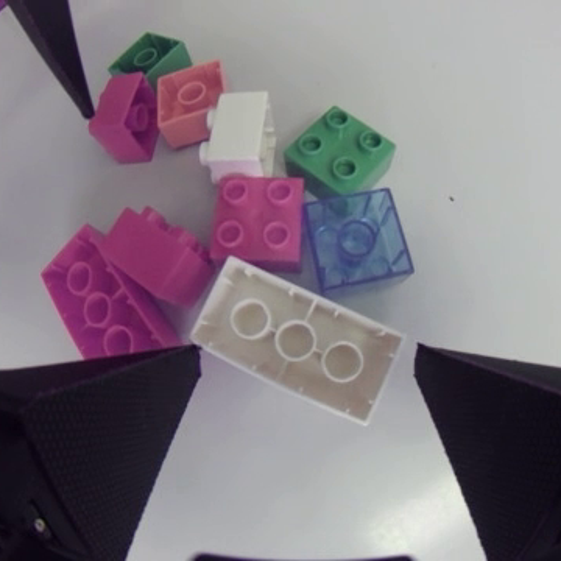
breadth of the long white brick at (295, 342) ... 3cm
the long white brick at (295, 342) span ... 6cm
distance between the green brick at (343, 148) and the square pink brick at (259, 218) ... 4cm
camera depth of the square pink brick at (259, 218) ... 12cm
